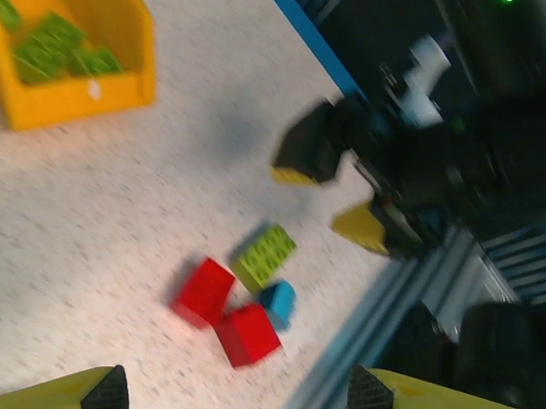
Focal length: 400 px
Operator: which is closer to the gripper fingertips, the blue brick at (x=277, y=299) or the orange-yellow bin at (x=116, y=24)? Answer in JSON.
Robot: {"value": "blue brick"}
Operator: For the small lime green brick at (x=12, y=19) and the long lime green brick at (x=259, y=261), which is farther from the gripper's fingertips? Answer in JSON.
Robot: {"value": "small lime green brick"}
